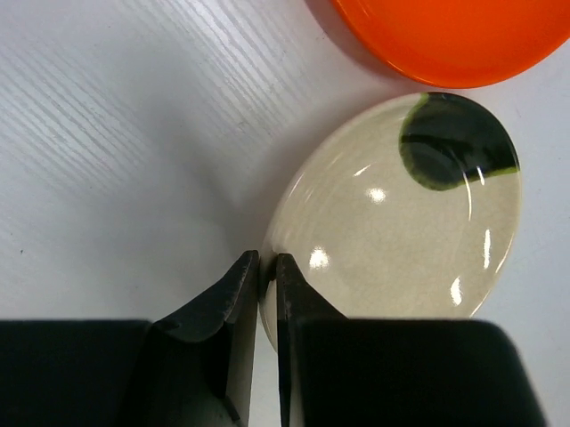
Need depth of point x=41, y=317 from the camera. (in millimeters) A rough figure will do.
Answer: 148 mm
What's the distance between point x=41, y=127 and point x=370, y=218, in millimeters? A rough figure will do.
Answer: 140 mm
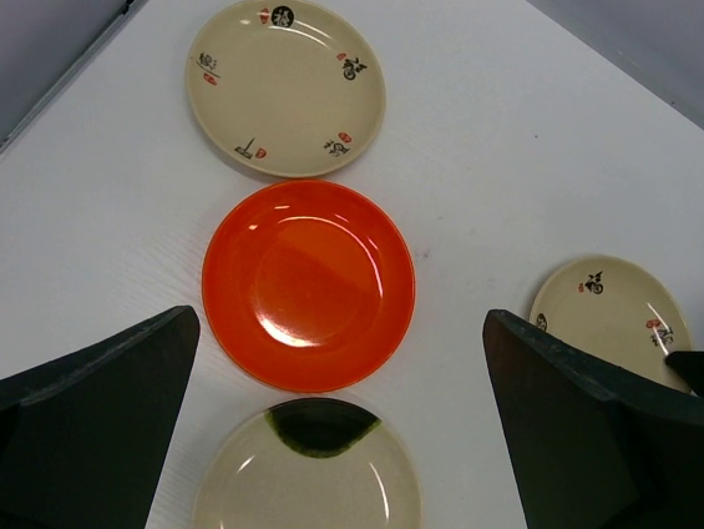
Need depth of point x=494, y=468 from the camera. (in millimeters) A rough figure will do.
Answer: 361 mm
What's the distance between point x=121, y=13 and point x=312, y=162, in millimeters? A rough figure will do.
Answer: 195 mm
